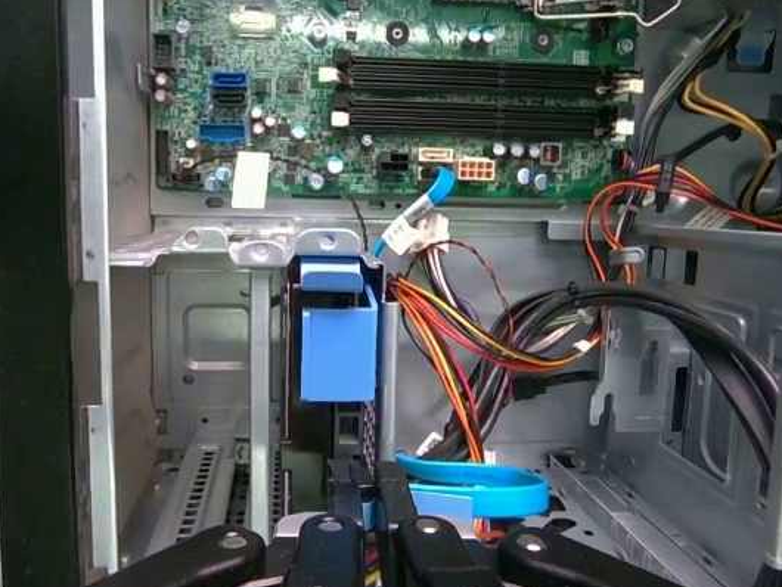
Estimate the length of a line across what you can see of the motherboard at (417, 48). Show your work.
Physical span ≈ 24.3 cm
Edge pixels: (152, 46), (633, 51)
Apparent span = √((633 - 152)² + (51 - 46)²) = 481 px
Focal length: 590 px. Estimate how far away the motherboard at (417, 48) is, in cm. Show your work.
Distance = focal length × physical span / apparent span = 590 × 24.3 / 481 = 29.8 cm
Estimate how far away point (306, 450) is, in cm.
16.8
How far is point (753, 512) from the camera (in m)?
0.222
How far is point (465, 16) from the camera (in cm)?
29.2
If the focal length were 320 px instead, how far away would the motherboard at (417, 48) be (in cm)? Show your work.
Distance = focal length × physical span / apparent span = 320 × 24.3 / 481 = 16.2 cm
